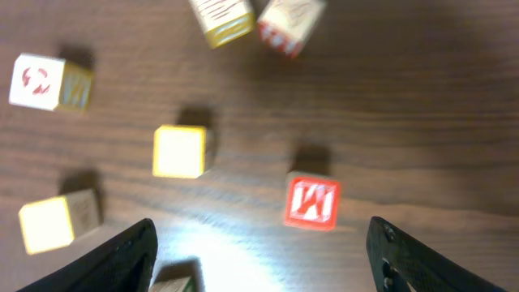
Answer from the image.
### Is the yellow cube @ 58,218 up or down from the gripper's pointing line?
down

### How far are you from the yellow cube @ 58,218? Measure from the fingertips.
about 14.6 cm

